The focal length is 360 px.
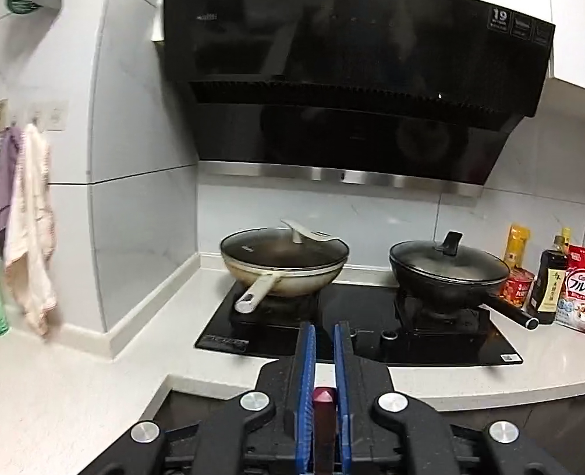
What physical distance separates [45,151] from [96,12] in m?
0.281

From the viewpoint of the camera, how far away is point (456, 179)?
99.7 cm

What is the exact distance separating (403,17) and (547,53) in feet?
1.166

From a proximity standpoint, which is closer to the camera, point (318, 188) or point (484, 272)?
point (484, 272)

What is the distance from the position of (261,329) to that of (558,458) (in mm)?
925

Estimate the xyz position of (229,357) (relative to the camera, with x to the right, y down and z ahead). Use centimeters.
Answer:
(-13.6, 25.3, 72.2)

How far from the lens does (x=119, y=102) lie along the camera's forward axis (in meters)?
0.632

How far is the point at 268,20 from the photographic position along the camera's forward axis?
66.2cm

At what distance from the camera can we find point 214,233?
3.949 feet

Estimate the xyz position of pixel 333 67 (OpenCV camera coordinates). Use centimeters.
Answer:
(8.4, -37.0, 71.2)

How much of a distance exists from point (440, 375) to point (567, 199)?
907 mm

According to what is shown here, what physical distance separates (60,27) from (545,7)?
1.056 m

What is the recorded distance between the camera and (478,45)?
0.616 meters

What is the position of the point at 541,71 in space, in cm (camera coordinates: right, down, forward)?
(56.4, -38.8, 61.2)

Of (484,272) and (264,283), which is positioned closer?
(264,283)

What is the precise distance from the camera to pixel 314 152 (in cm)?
100.2

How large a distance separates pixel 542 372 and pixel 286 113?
0.922m

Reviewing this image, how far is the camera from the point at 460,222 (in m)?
1.108

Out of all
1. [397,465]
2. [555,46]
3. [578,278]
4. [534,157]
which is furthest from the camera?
[534,157]

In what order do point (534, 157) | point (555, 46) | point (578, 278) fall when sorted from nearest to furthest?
1. point (555, 46)
2. point (578, 278)
3. point (534, 157)

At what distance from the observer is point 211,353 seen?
2.394ft

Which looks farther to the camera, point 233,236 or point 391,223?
point 391,223

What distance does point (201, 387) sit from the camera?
644 millimetres
